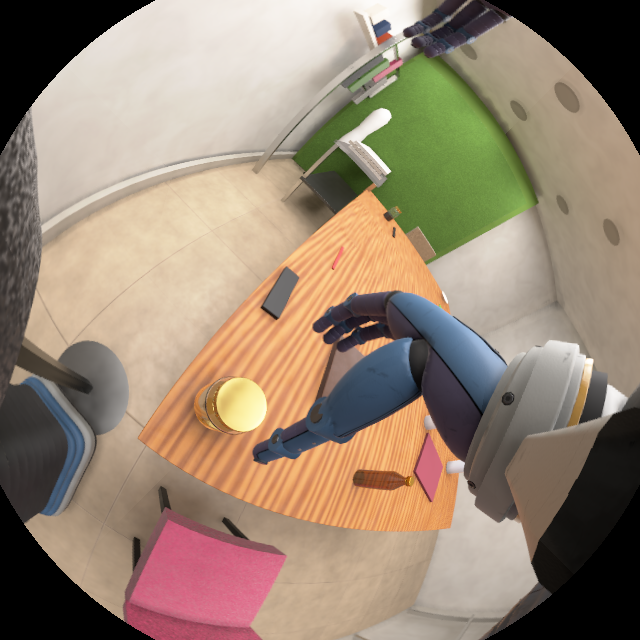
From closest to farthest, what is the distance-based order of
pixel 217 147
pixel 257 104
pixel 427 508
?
1. pixel 427 508
2. pixel 257 104
3. pixel 217 147

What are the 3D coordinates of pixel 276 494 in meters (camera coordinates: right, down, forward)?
(-0.086, 0.343, 0.324)

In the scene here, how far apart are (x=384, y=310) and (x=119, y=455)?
117.8 centimetres

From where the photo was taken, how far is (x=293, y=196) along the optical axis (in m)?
2.281

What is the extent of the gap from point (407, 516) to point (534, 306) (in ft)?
16.540

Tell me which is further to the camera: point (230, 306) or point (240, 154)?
point (240, 154)

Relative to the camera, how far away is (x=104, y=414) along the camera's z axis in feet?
1.809

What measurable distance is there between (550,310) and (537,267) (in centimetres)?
107.7

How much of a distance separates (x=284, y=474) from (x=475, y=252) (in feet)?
13.733

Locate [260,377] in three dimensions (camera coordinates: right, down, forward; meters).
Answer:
(-0.120, 0.116, 0.417)

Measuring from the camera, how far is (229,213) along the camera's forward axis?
1.511 m

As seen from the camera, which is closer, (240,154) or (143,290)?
(143,290)

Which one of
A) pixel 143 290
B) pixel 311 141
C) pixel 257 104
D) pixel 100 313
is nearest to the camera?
pixel 100 313

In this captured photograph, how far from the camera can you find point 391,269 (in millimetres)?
1198

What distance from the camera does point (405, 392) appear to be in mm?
79

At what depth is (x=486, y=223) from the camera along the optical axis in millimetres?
2279

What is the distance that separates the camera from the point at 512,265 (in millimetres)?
2820

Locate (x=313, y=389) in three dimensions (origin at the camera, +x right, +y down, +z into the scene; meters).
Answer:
(-0.015, 0.165, 0.496)

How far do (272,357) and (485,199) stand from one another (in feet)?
11.163

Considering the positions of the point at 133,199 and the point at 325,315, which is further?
the point at 133,199

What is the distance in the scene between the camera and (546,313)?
276.8cm

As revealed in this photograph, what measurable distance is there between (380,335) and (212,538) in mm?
738

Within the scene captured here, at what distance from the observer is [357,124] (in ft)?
6.736
